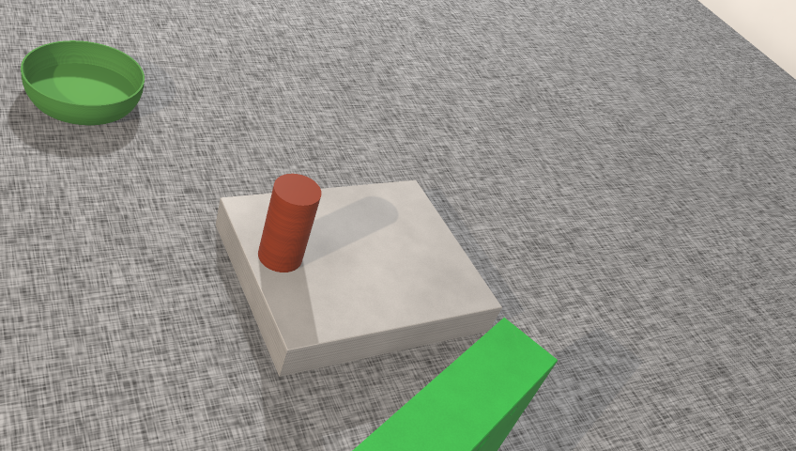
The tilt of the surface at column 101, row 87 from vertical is 90 degrees.
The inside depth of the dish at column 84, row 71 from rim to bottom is 1.9 centimeters.
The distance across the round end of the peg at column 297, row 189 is 3.1 centimeters.
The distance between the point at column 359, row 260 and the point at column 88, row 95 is 28.1 centimeters.
